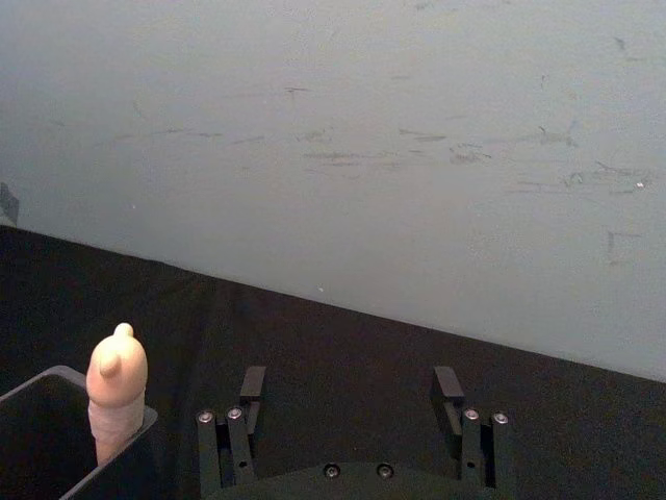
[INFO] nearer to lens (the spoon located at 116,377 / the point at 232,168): The spoon located at 116,377.
